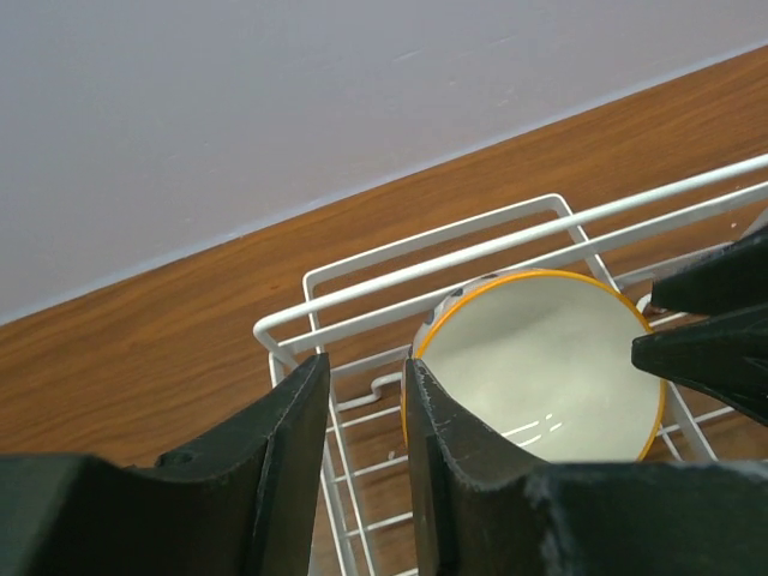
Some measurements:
camera-to-dish rack seen at x=585, y=249 distance:
21.8 cm
the white bowl seen at x=529, y=347 ahead of fingertips along the approach axis:
3.8 cm
the white bowl seen at x=529, y=347 left/right of gripper:
Right
left/right shift for the dish rack seen at x=585, y=249:
Right by 9.9 cm
